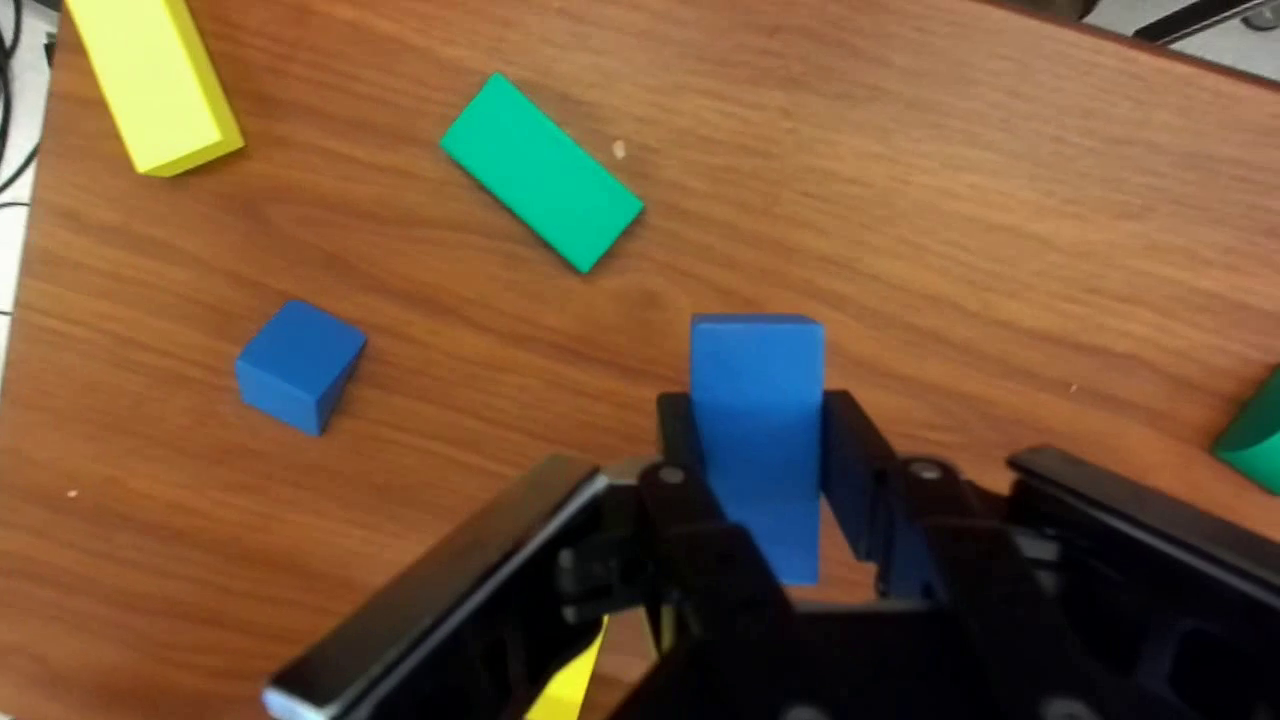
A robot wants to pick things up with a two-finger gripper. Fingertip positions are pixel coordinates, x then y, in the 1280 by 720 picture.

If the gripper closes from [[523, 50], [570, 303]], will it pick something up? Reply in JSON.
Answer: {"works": true}

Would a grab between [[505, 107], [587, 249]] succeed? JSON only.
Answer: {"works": false, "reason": "too_narrow"}

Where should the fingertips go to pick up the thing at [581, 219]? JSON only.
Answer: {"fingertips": [[495, 239], [599, 116]]}

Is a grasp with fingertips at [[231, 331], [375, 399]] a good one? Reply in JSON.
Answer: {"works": true}

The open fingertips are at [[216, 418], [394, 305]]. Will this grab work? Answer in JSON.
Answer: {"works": false, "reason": "slips"}

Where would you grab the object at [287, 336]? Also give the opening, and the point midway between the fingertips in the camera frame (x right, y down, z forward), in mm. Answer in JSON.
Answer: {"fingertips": [[232, 332], [371, 404]], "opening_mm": 50, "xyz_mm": [-110, 3, 239]}

